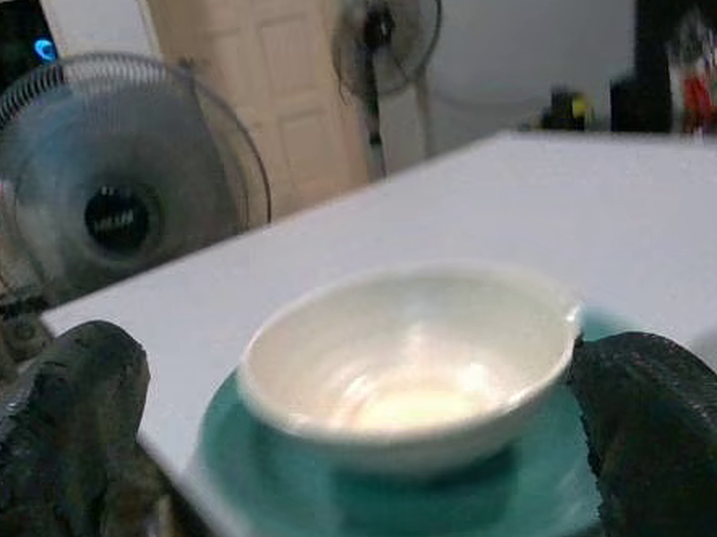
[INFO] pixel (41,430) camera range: 7cm
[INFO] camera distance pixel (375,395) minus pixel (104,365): 23cm
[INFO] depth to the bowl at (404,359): 32cm
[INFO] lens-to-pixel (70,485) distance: 7cm
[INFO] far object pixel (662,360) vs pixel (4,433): pixel (662,360)
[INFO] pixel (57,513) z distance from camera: 7cm
